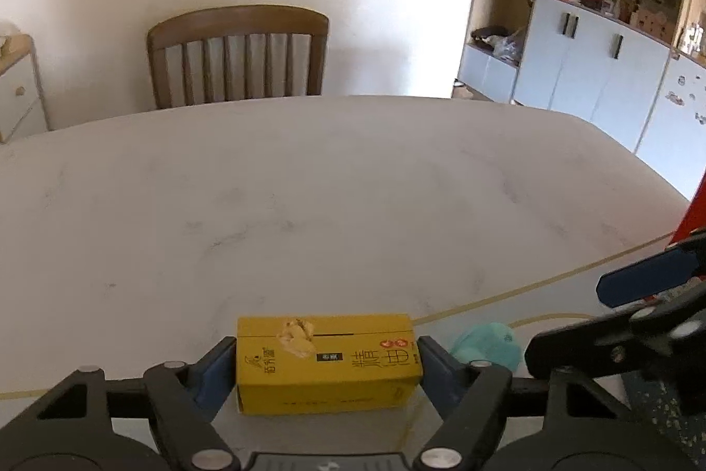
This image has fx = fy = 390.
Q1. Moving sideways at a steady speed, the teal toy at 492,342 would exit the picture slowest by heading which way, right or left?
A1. left

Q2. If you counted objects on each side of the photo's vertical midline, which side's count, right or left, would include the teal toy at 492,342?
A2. right

